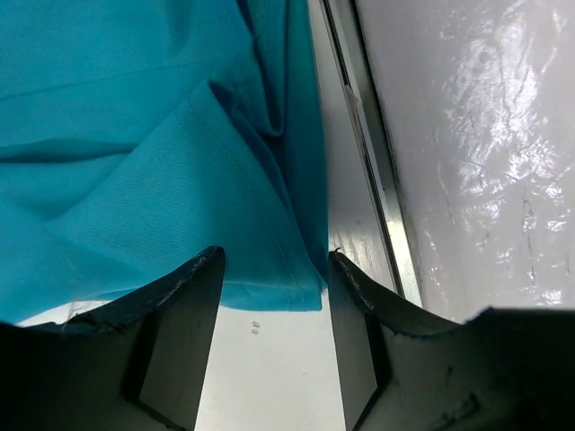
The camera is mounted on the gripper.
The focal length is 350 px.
Q: What's the depth to pixel <165, 54>?
A: 16.0 centimetres.
Q: I want to know how far pixel <149, 39> is from the camera.
A: 15.9 centimetres.
Q: the depth at pixel <416, 272>?
A: 17.4 centimetres.
Q: please estimate depth for pixel <100, 17>
A: 15.9 centimetres.
